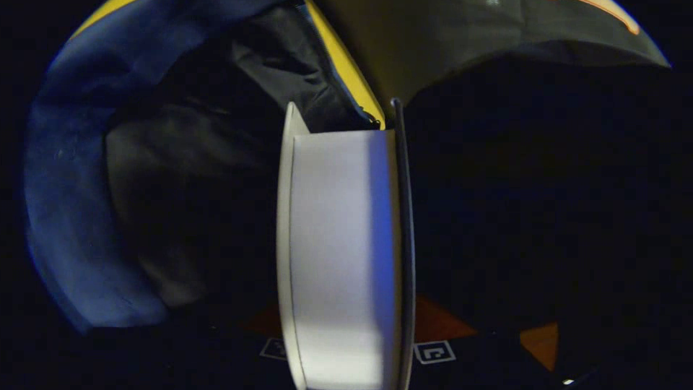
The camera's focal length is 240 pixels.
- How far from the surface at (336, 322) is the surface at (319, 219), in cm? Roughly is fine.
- The distance from the surface at (319, 219) to the surface at (336, 322) is 4 centimeters.
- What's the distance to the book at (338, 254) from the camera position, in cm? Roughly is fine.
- The photo places the book at (338, 254) at a depth of 7 centimeters.
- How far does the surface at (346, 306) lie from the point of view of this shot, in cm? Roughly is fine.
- The photo places the surface at (346, 306) at a depth of 7 centimeters.
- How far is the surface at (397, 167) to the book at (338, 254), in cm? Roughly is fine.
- In the real scene, the surface at (397, 167) and the book at (338, 254) are separated by 4 centimeters, point to point.
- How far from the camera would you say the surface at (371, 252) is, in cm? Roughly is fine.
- From where the picture was taken, the surface at (371, 252) is about 7 centimeters away.
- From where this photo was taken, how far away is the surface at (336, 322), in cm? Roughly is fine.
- Relative to the camera, the surface at (336, 322) sits at a depth of 6 centimeters.
